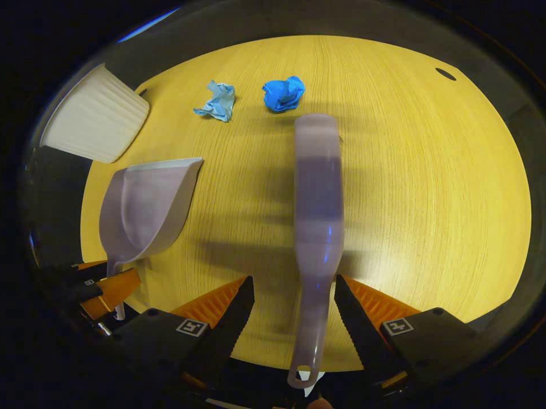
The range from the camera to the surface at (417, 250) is 13cm.
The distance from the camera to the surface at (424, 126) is 15cm.
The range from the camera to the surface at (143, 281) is 21cm.
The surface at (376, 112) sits 17cm from the camera.
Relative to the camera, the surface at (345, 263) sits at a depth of 15cm.
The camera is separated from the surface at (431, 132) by 14cm.
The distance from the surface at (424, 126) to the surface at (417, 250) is 17cm.
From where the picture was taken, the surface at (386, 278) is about 14cm away.
